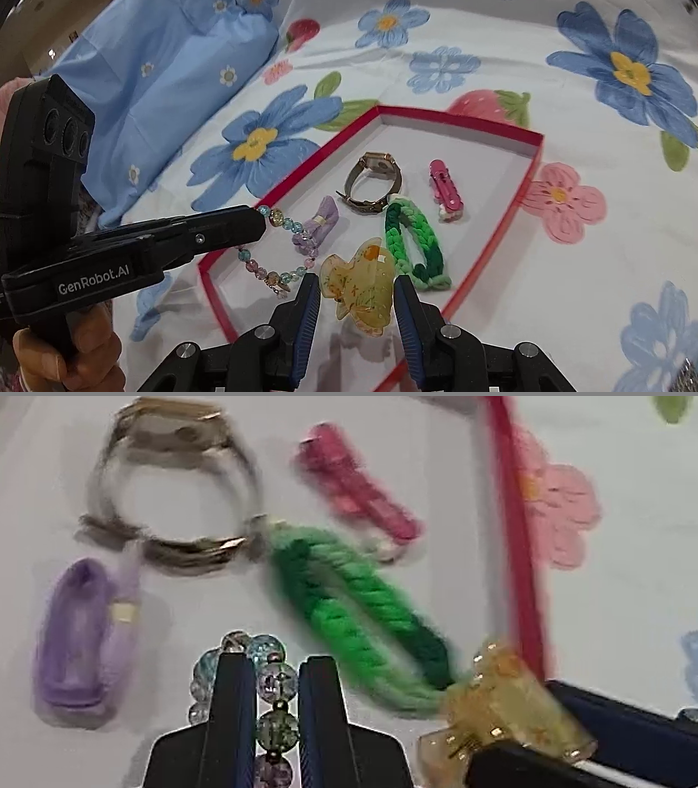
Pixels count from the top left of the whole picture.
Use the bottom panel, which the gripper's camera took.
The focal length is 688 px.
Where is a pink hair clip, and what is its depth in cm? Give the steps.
Pixel: (355, 483)
Edges: (306, 434), (405, 553)
Size in the image = √((405 - 306)² + (553 - 434)²) = 155 px
Actual size ≈ 5.9 cm
Distance from the camera = focal length · actual size / size in the image = 688 · 5.9 / 155 = 26.2 cm
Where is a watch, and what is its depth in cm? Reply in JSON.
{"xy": [172, 483], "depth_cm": 24.8}
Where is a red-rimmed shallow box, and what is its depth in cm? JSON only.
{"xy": [511, 483], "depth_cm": 27.1}
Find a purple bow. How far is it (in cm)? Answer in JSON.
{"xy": [83, 649], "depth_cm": 19.3}
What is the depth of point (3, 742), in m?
0.17
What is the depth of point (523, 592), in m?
0.24
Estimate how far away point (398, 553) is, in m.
0.26
